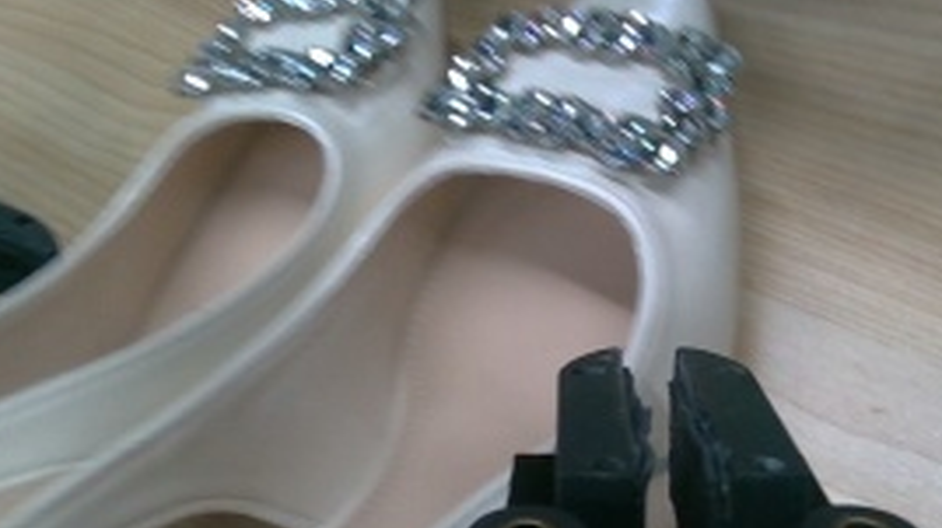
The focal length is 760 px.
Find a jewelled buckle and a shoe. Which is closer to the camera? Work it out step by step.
Jewelled buckle: at (646, 145), depth ≈ 13.2 cm
Shoe: at (544, 250), depth ≈ 18.3 cm
Depths: 13.2 < 18.3
Closer to the camera: jewelled buckle
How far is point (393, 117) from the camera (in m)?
0.162
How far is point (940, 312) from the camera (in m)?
0.149
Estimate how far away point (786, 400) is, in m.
0.152
